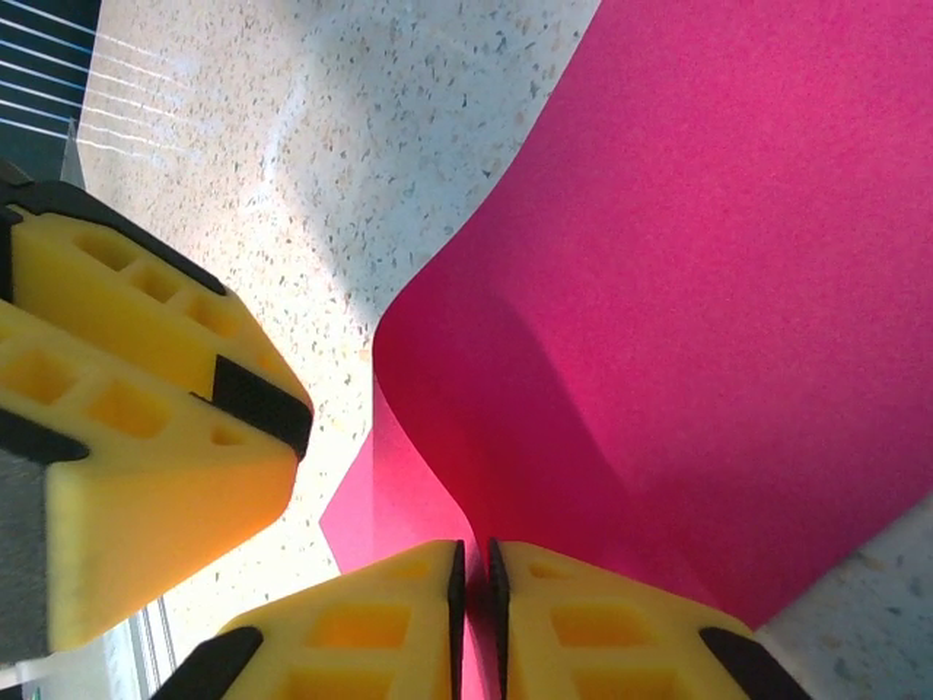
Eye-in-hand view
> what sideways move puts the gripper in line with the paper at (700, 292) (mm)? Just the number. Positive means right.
37
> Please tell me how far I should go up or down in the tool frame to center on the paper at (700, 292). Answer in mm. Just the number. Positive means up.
40
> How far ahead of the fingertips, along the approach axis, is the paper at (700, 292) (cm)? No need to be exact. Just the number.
2
